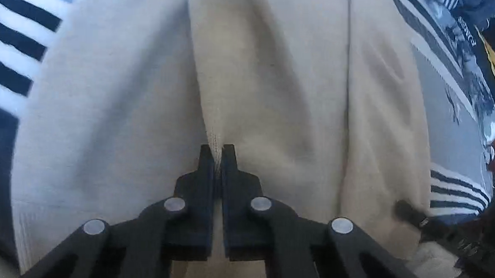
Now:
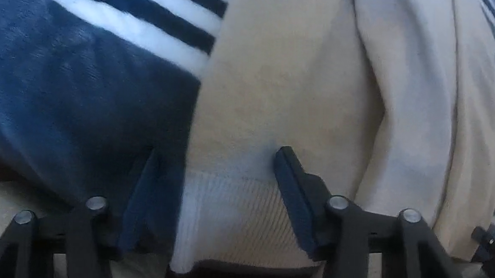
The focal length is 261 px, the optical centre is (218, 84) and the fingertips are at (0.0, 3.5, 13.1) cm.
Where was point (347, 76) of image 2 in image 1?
[167, 101]
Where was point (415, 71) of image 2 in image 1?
[266, 84]
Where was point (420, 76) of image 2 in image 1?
[273, 89]
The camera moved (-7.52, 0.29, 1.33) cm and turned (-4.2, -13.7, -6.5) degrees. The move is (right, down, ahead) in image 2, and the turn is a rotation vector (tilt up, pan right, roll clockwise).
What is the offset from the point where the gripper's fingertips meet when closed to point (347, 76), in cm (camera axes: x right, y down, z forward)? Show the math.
Same point in image 1: (167, 101)
Lens distortion: too large to triangulate
Estimated depth: about 13.8 cm
Right of the camera: about 7.5 cm
Down from the camera: about -0.5 cm
Offset = (right, down, depth) - fingertips = (7.5, -0.5, 13.8) - (0.0, 3.5, 13.1) = (7.5, -4.0, 0.7) cm
Between the fingers? no
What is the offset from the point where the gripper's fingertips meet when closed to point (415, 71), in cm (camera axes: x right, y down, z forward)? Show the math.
Same point in image 1: (266, 84)
Lens distortion: too large to triangulate
Estimated depth: about 14.6 cm
Right of the camera: about 14.0 cm
Down from the camera: about -0.9 cm
Offset = (right, down, depth) - fingertips = (14.0, -0.9, 14.6) - (0.0, 3.5, 13.1) = (14.0, -4.4, 1.5) cm
Between the fingers? no
